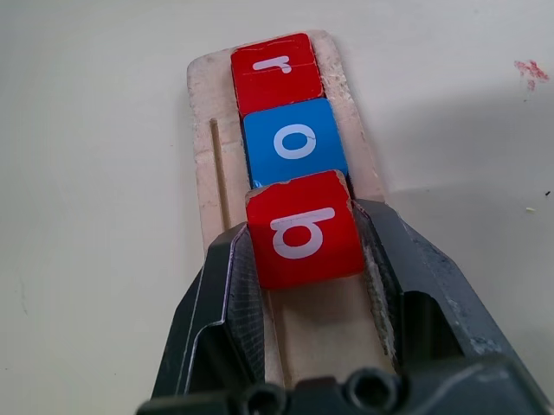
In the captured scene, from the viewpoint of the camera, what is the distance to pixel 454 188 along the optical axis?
107 mm

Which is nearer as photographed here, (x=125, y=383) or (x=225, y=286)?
(x=225, y=286)

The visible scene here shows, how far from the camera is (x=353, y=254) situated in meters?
0.091

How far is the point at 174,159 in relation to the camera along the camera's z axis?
0.406 feet

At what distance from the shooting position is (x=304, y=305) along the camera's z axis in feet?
0.327

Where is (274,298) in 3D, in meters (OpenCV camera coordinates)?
(0.001, 0.027, 0.102)

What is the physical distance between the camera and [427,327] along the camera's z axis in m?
0.061

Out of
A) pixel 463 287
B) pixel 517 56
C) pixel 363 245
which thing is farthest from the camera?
pixel 517 56

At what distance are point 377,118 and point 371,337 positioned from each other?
72 mm

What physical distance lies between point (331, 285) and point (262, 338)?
2.7 centimetres

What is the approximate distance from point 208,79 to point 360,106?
5.7 cm

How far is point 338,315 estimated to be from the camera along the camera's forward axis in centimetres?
9.7

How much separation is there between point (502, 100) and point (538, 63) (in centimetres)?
2.2

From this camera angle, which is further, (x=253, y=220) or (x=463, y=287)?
(x=253, y=220)

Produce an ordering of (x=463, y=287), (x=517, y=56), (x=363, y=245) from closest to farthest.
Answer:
(x=463, y=287) < (x=363, y=245) < (x=517, y=56)

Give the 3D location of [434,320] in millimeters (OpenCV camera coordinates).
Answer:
(28, 20, 60)

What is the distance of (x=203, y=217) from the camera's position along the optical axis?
11.0 cm

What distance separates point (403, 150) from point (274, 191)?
49 mm

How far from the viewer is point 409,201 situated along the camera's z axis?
0.108m

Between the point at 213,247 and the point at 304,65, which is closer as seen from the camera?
the point at 213,247

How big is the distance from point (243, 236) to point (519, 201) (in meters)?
0.084

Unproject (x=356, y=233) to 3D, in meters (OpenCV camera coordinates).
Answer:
(0.022, 0.007, 0.092)

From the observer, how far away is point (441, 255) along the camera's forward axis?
0.068 meters
